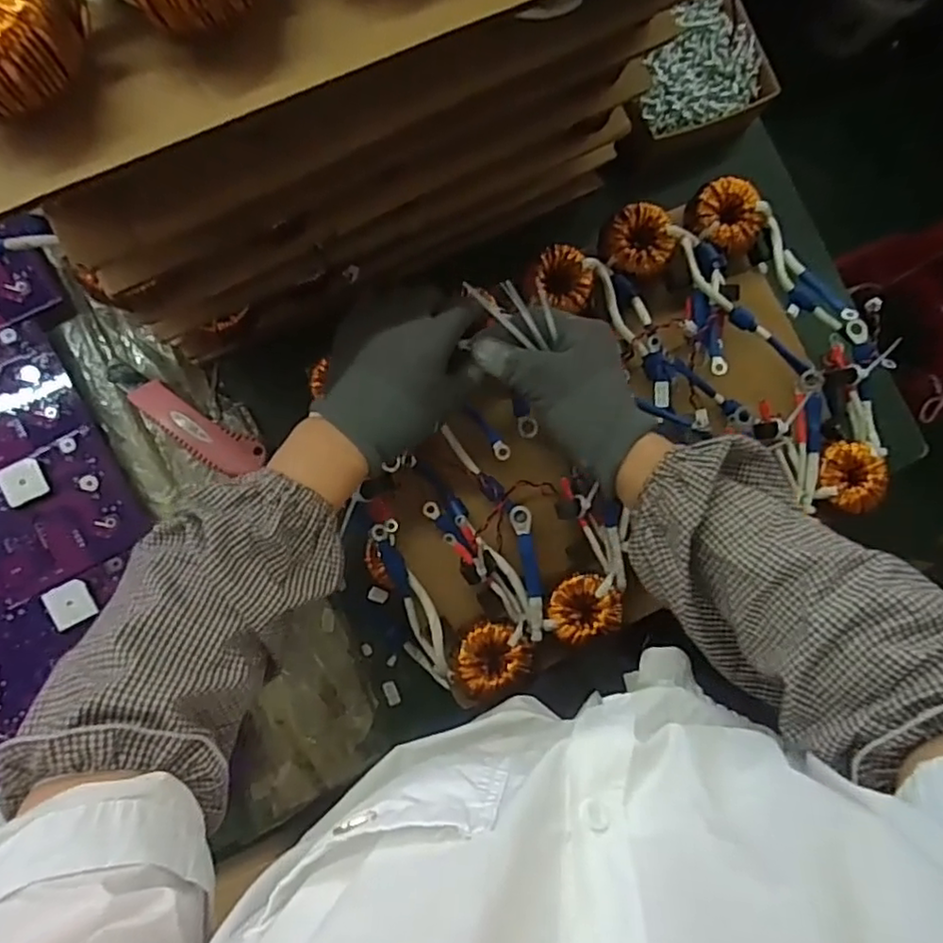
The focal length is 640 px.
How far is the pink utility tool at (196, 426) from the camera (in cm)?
53.6
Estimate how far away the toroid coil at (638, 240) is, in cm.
53.0
